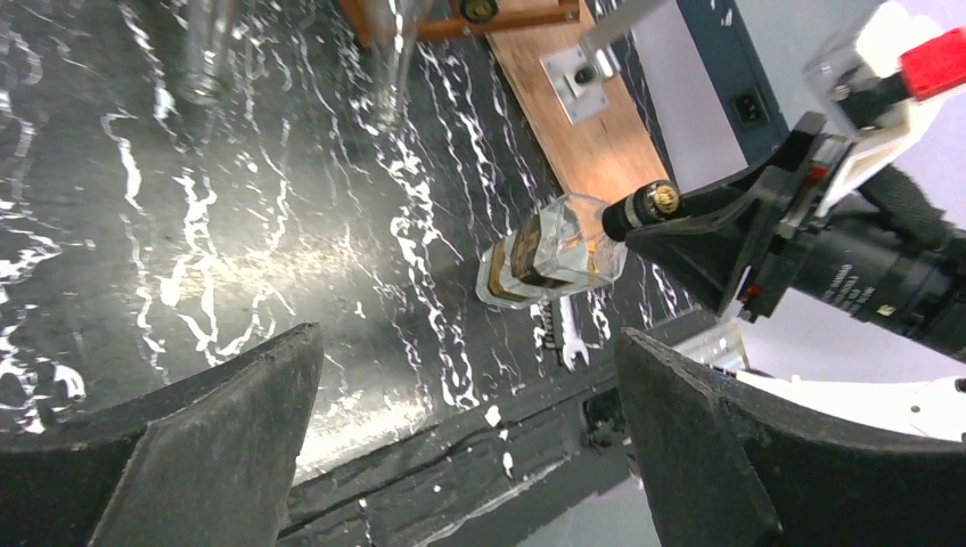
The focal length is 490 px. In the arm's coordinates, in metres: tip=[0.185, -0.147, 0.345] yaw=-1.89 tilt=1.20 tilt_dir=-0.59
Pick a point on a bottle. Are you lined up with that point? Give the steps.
Bottle: at (558, 259)
Going straight down, the gripper lands at: (250, 376)
Gap right in the picture ≈ 0.185 m
Gap up in the picture ≈ 0.090 m
Picture right, in the arm's axes = (cos(yaw), sin(yaw)) = (cos(-1.89), sin(-1.89)) = (-0.314, -0.949)
Picture up, in the arm's axes = (-sin(yaw), cos(yaw)) = (0.949, -0.314)
Move = gap right · picture right + gap up · picture up = 0.185 · (-0.314, -0.949) + 0.090 · (0.949, -0.314) = (0.027, -0.204) m
New position = tip + move = (0.185, -0.147) + (0.027, -0.204) = (0.212, -0.351) m
Length of the move = √(0.027² + (-0.204)²) = 0.206 m
Lined up (within 0.02 m)? 0.206 ≥ 0.02, so no
